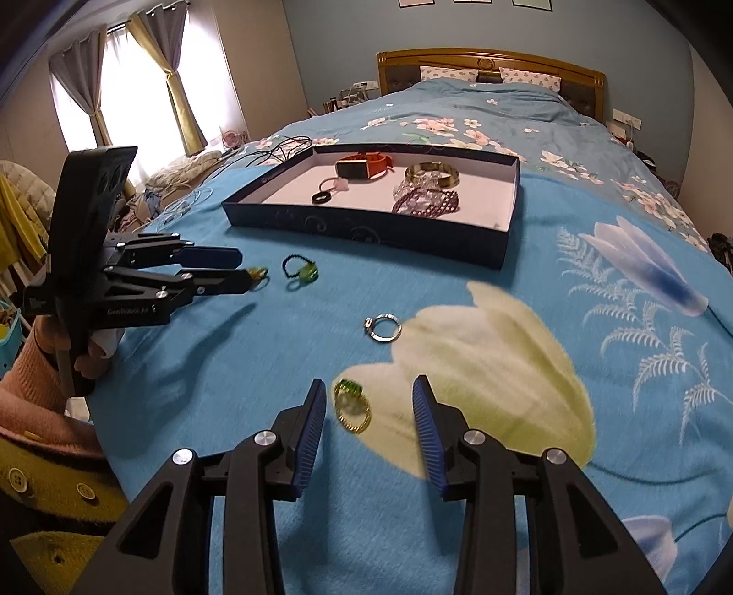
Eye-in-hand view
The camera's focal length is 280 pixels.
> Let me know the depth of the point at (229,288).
180 mm
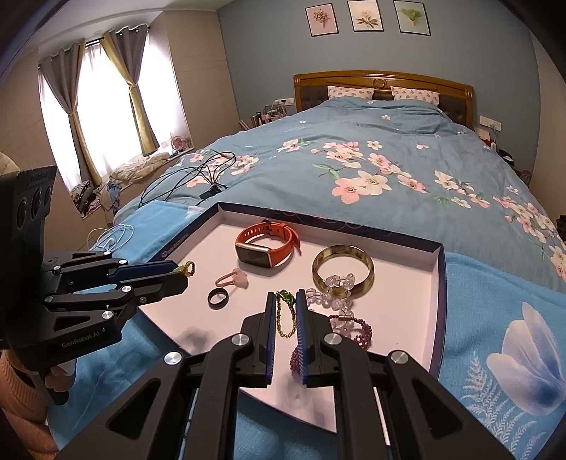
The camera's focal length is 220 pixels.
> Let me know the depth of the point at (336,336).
79 mm
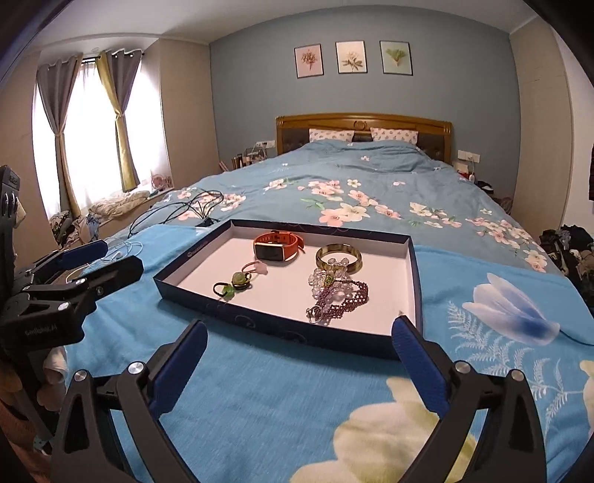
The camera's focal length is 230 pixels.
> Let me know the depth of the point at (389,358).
168 mm
